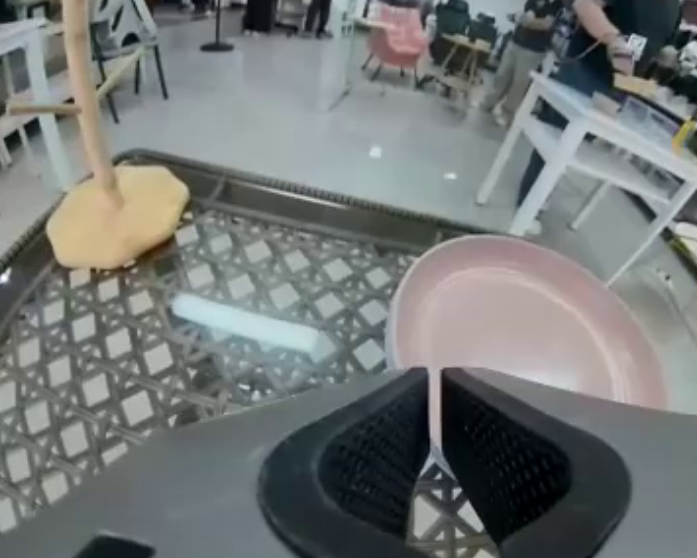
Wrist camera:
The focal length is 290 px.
Query: Which one is deeper in the image, pixel (389, 97) or pixel (599, 120)? Tell me briefly.
Result: Pixel (389, 97) is further away.
Query: Which would the camera see as farther away: pixel (478, 293) or pixel (372, 63)? Tell me briefly.
Result: Pixel (372, 63) is the farther one.
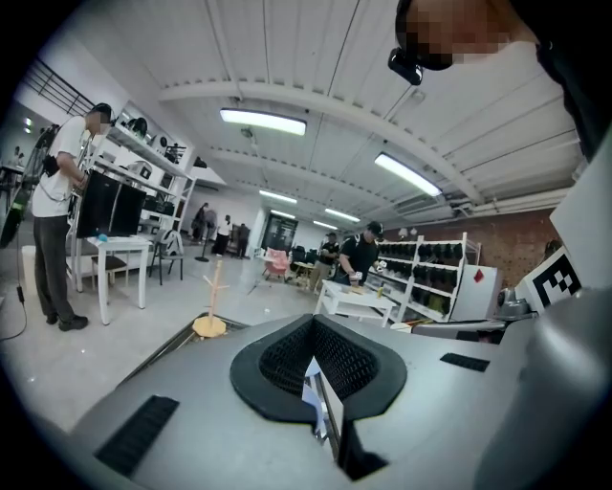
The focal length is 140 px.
Query: Which one is deeper in the image, pixel (295, 212) or pixel (367, 202)? Tell me briefly.
Result: Pixel (295, 212) is further away.
Query: Which would the camera see as farther away: pixel (188, 145) or pixel (235, 242)? Tell me briefly.
Result: Pixel (235, 242) is the farther one.
